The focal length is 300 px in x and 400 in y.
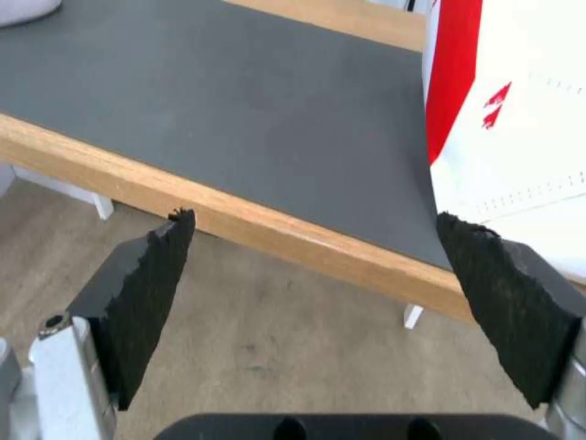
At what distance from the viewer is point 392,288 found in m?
0.244

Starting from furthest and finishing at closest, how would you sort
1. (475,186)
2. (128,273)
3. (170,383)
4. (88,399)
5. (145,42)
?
(170,383)
(145,42)
(475,186)
(128,273)
(88,399)

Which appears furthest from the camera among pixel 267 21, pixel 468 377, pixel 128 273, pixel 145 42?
pixel 468 377

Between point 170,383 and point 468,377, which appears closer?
point 170,383

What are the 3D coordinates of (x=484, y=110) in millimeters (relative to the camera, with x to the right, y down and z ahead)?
(129, -56, 201)

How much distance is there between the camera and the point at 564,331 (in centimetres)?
7.3

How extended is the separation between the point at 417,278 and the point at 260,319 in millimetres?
907

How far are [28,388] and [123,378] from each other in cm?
1.9

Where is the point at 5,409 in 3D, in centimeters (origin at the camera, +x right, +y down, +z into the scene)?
(-6.0, 2.9, 6.1)

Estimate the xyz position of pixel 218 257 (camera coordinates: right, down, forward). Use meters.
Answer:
(-0.314, 0.115, 1.213)

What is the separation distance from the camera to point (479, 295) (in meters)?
0.103

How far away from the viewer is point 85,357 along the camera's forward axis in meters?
0.065

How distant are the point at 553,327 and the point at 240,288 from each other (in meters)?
1.116

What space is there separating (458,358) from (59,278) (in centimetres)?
149.8

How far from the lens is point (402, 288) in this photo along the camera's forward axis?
0.792ft

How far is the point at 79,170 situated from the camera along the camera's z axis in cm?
25.8

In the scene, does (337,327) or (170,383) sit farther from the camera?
(337,327)

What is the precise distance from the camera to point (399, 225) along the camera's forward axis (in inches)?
10.03

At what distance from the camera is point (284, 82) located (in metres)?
0.378

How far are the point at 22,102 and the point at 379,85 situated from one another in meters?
0.410

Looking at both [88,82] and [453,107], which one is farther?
[88,82]

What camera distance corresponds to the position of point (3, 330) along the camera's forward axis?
35.84 inches

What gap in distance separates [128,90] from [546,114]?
0.375 m
